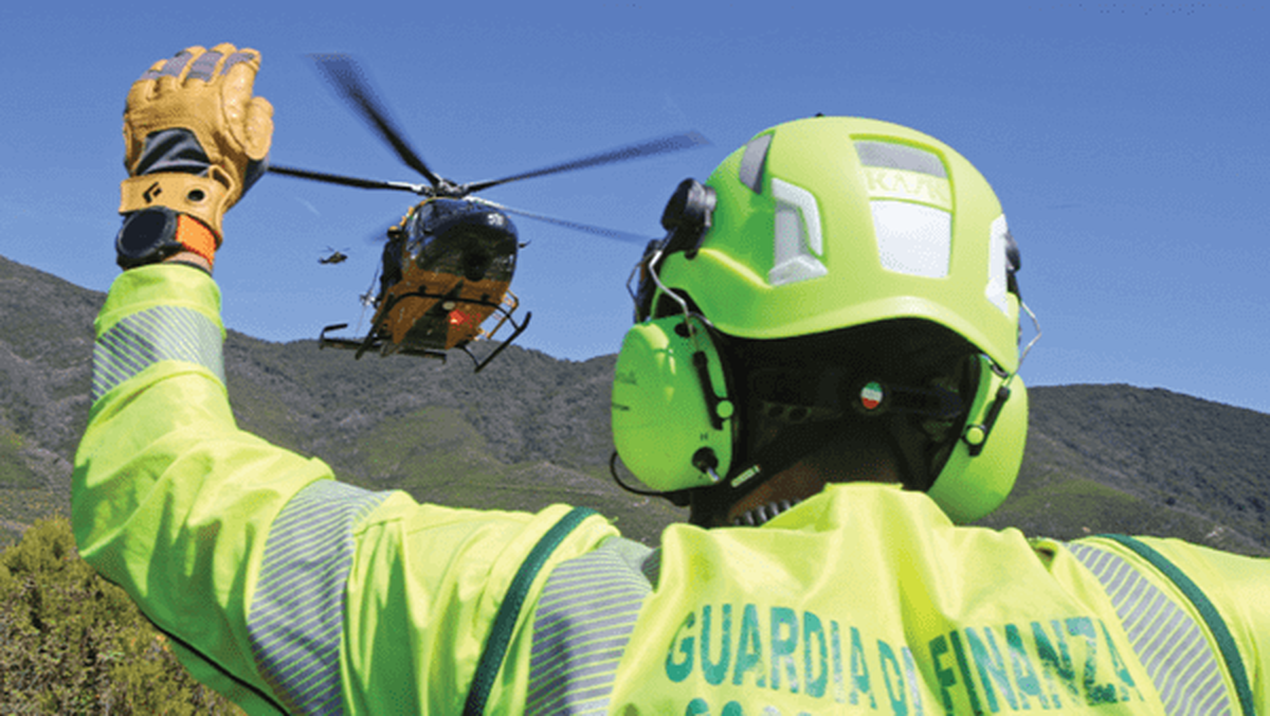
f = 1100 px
gripper aperture needed for the leather glove at pixel (195, 134) in cm? Digits only.
11.9
What's the depth of the glove cuff in this frame in cm? Digits only.
83.0
Estimate the real-world distance between the leather glove at pixel (195, 134) and the glove cuff at pixel (180, 195). Report lengths in cm. Digits only.
6.9
how long the glove cuff in real life
Report lengths in cm. Digits only.
8.4
